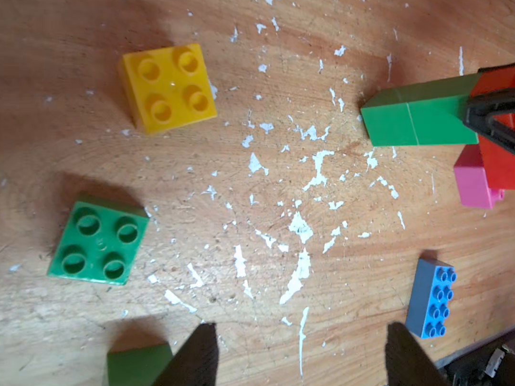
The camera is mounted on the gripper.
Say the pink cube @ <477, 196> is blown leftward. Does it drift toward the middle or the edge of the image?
the middle

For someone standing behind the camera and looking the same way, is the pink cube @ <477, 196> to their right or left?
right

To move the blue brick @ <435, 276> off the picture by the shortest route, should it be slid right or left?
right

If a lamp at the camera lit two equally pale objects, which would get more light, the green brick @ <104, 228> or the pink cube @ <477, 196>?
the green brick

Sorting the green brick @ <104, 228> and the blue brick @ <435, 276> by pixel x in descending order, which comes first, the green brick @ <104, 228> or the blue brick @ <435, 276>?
the blue brick

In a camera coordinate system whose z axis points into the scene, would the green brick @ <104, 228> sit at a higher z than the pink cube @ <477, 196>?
no

